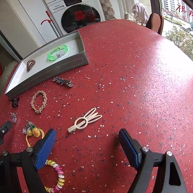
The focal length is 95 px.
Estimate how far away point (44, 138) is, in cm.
9.1
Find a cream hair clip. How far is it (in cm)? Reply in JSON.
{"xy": [85, 121], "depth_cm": 14.4}
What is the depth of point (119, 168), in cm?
10.0
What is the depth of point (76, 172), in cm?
11.3
